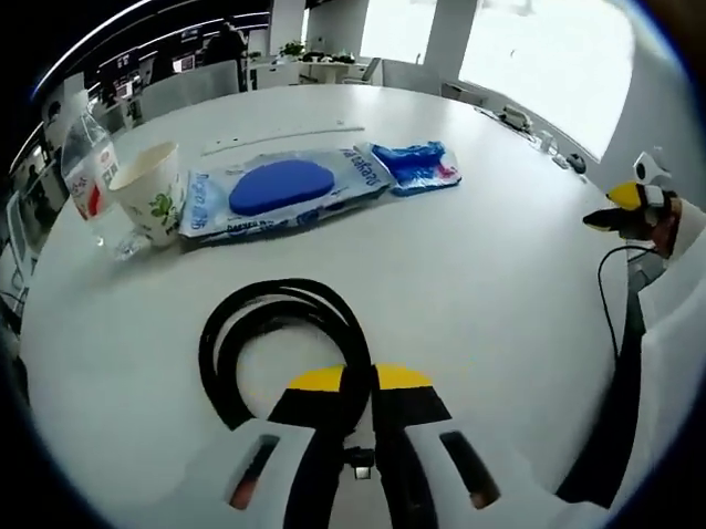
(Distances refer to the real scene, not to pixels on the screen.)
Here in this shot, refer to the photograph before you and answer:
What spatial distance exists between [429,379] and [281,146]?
339 millimetres

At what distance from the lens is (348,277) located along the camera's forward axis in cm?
17.6

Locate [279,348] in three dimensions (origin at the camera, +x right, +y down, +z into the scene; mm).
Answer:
(-46, 52, 135)

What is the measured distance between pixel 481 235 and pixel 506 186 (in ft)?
0.633

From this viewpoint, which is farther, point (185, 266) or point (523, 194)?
point (523, 194)

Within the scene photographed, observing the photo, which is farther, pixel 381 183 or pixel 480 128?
pixel 480 128

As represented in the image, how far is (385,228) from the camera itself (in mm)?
215

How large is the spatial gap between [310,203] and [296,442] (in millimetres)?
191

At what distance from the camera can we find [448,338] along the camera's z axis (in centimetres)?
15.2

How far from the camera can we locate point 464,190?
286mm

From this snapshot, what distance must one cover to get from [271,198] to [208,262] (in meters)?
0.082

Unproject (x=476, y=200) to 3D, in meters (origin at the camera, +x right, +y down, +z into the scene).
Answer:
(0.166, -0.086, 0.276)

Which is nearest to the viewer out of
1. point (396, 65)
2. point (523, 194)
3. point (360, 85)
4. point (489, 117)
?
point (523, 194)

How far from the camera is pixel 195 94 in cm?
58.2

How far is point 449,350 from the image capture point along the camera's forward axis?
146 mm

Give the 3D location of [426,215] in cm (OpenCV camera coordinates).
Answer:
(7.8, -5.2, 23.7)

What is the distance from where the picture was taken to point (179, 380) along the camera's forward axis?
10.7 centimetres

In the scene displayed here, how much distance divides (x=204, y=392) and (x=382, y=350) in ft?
0.392

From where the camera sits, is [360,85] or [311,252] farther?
[360,85]

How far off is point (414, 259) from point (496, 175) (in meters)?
0.312

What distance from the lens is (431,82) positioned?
42.98 inches

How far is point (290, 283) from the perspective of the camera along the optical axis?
15.5 centimetres

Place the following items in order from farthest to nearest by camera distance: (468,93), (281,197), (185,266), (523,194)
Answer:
(468,93) → (523,194) → (281,197) → (185,266)
